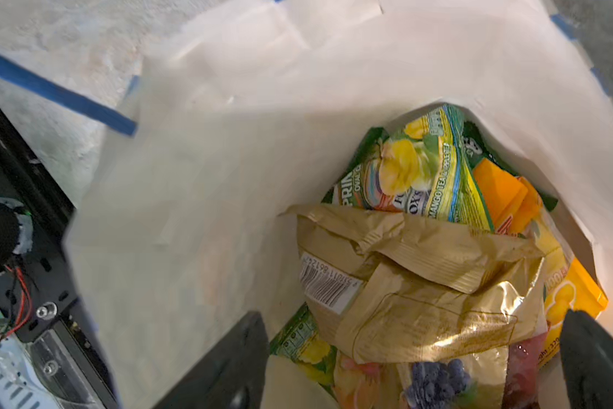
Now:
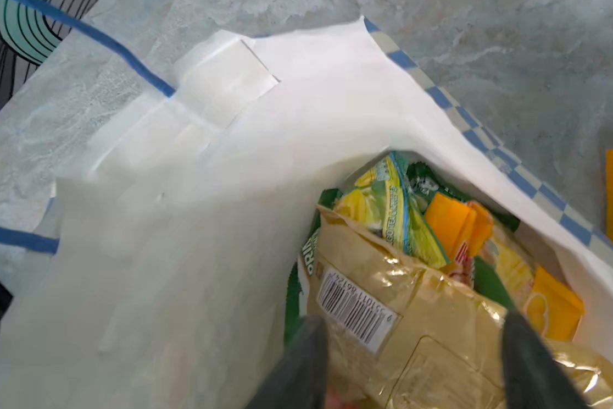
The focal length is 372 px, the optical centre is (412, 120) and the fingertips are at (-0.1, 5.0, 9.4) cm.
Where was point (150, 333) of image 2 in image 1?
[200, 232]
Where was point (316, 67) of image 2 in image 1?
[435, 8]
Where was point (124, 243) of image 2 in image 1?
[190, 139]
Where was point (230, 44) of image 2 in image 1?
out of view
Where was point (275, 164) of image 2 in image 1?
[341, 92]
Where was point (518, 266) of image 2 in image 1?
[555, 251]
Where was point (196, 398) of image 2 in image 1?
[228, 298]
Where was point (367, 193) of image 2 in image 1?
[420, 148]
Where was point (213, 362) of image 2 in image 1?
[245, 267]
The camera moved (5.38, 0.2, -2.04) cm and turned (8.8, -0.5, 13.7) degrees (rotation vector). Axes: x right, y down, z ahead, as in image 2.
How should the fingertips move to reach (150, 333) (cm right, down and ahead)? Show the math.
Match in image 1: (200, 232)
Lens distortion: small
With the camera's turn undone = (200, 232) rotated by (-8.8, 0.5, -13.7) degrees = (231, 348)
Shift in x = 231 - 150 = 81 px
Pixels from centre = 231 - 412 = -181 px
Depth = (focal length · move right - pixels from centre · move ahead) / shift = (372 · 5.38 - (-181) · (-2.04)) / 81 = (2001.36 - 369.24) / 81 = 1632.12 / 81 = 20.1 cm
Right of the camera ≈ -14.3 cm
Down from the camera ≈ 10.9 cm
Offset = (right, down, depth) - fingertips = (-14.3, 10.9, 20.1) - (-0.1, 5.0, 9.4) = (-14.2, 5.9, 10.7) cm
Between the fingers? no
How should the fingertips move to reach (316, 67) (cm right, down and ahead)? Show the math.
Match in image 1: (435, 8)
Lens distortion: small
With the camera's turn undone = (435, 8) rotated by (-8.8, 0.5, -13.7) degrees = (418, 65)
Shift in x = 418 - 316 = 102 px
Pixels from centre = 418 - 412 = 6 px
Depth = (focal length · move right - pixels from centre · move ahead) / shift = (372 · 5.38 - 6 · (-2.04)) / 102 = (2001.36 - (-12.24)) / 102 = 2013.6 / 102 = 19.7 cm
Right of the camera ≈ -5.1 cm
Down from the camera ≈ -2.6 cm
Offset = (right, down, depth) - fingertips = (-5.1, -2.6, 19.7) - (-0.1, 5.0, 9.4) = (-5.0, -7.6, 10.3) cm
Between the fingers? no
